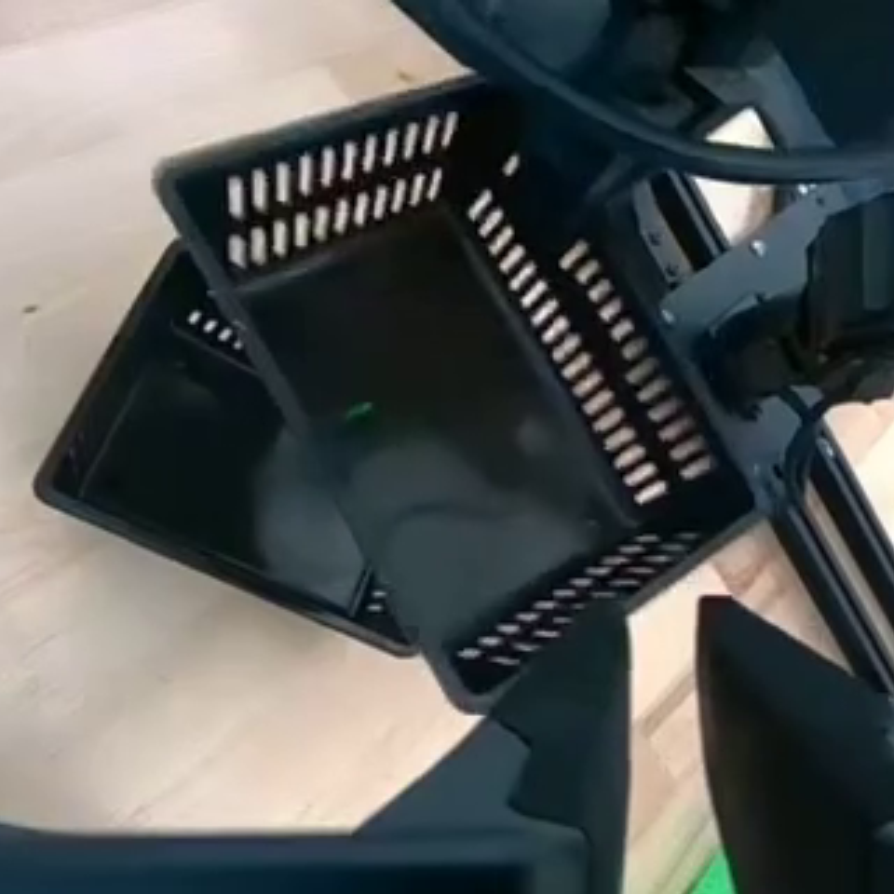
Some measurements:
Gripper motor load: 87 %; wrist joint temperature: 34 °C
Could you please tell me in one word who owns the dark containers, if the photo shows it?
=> Unknown
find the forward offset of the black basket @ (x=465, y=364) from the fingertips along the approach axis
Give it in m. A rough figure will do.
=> 0.22 meters.
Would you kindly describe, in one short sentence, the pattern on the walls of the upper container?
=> Its walls have rows of short, narrow slots.
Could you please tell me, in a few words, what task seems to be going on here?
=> Handling or stacking baskets
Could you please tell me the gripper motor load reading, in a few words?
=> 87 %
